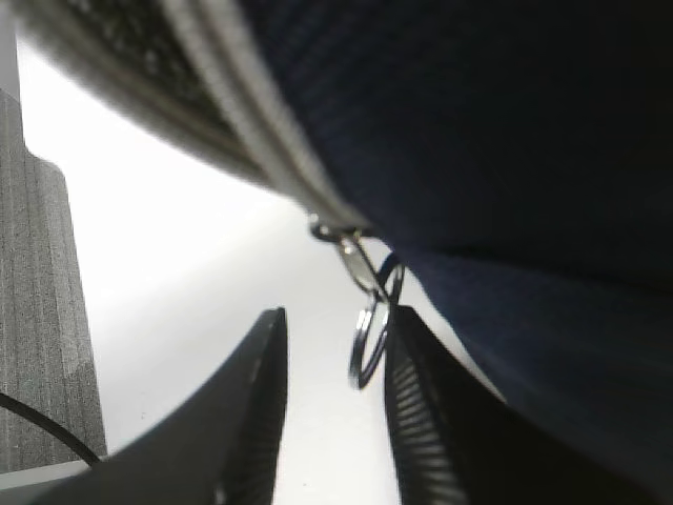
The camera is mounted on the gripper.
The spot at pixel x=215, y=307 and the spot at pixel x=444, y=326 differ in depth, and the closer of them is the spot at pixel x=444, y=326.
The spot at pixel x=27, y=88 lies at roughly 15 inches from the camera.
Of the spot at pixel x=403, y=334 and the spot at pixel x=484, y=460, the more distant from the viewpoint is the spot at pixel x=403, y=334.
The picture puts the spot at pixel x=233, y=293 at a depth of 8 inches.
